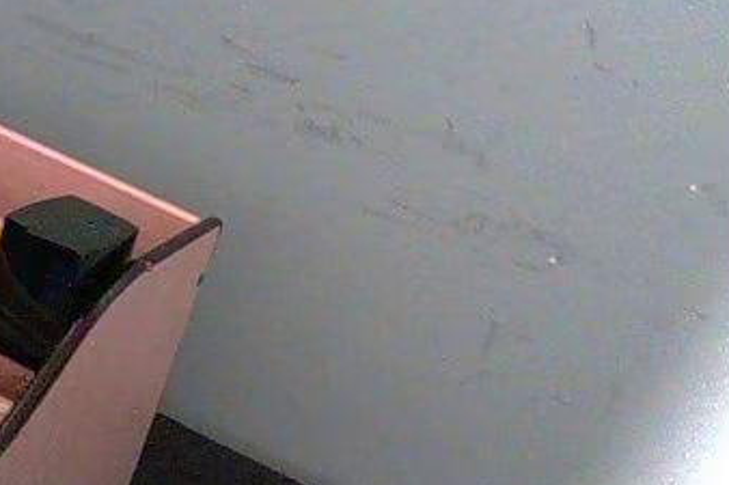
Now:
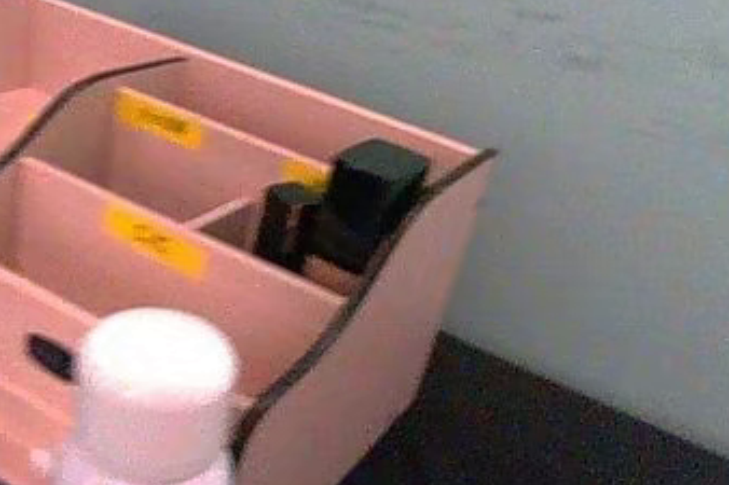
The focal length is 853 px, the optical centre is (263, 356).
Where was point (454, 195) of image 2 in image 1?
[168, 269]
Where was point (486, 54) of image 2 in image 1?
[216, 110]
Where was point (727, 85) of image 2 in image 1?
[462, 170]
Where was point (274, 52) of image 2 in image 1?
out of view
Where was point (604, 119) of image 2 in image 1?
[340, 194]
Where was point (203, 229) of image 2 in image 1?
out of view
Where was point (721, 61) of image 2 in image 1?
[456, 145]
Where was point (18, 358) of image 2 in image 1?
out of view
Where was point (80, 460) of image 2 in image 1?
out of view
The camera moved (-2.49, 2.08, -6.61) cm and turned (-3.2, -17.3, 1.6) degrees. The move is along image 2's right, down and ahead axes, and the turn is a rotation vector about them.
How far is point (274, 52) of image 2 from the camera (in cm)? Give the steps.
Match in image 1: out of view, so can't triangulate
Depth ≈ 50.9 cm
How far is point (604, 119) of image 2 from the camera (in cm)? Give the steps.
Match in image 1: (340, 194)
Lens distortion: small
With the camera's turn undone = (340, 194) rotated by (3.2, 17.3, -1.6) degrees = (613, 123)
Shift in x = 613 - 604 = 9 px, too small to triangulate
Depth ≈ 43.0 cm
